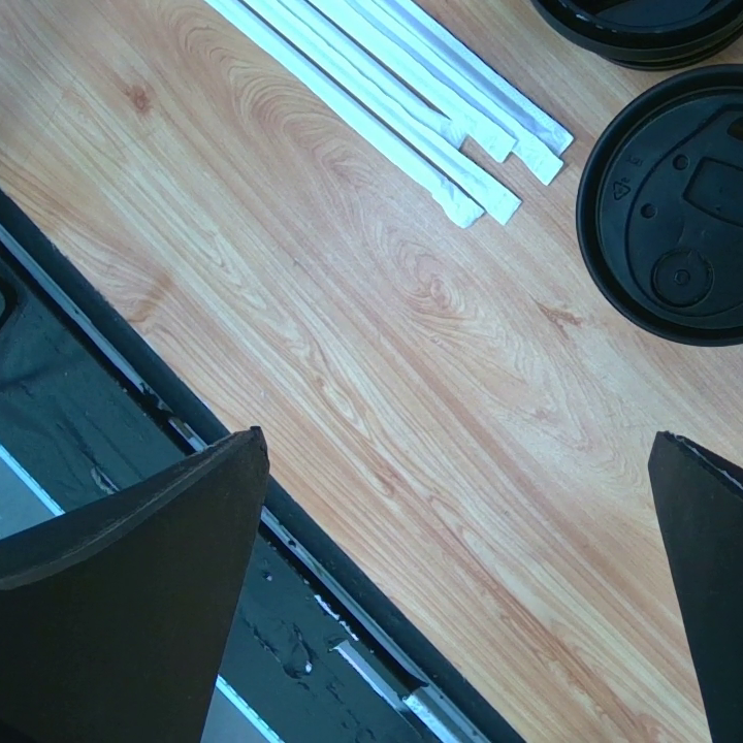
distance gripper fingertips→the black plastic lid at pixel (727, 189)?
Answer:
It's 4.8 in.
